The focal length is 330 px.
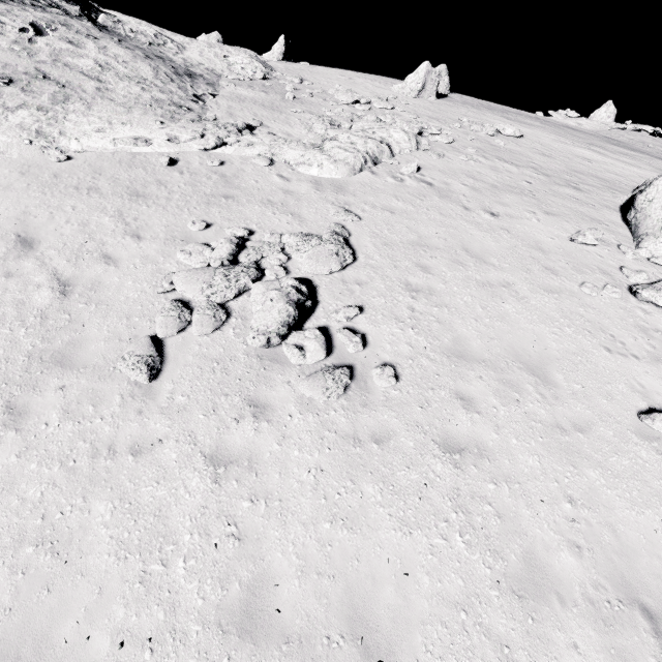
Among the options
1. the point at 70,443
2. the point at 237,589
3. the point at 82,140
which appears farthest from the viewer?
the point at 82,140

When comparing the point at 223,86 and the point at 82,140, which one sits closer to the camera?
the point at 82,140

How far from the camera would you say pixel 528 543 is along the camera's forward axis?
5328 mm

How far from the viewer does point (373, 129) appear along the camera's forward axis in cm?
1644

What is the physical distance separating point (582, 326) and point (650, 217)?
6475 millimetres

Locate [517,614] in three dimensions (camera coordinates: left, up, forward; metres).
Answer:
(-2.69, -4.08, 4.76)

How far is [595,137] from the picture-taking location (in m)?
26.2

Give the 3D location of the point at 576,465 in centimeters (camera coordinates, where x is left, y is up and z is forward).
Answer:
(-462, -254, 622)

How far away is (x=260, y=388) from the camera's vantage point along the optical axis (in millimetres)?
6625

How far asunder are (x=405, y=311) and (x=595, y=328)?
5046 mm

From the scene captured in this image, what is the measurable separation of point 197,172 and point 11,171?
567 cm

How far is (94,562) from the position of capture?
465 cm

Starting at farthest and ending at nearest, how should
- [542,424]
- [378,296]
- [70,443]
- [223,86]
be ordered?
[223,86] > [378,296] > [542,424] > [70,443]

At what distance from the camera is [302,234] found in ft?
31.9

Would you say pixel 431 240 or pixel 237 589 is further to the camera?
pixel 431 240

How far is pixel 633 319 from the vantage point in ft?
29.7

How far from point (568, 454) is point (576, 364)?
97.5 inches

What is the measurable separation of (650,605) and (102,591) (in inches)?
311

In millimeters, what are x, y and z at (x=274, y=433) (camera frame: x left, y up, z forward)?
(1034, -1887, 6070)

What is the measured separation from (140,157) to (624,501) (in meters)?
16.9

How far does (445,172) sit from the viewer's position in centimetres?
1473

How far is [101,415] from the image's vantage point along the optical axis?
5.96 meters

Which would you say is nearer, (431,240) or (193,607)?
(193,607)
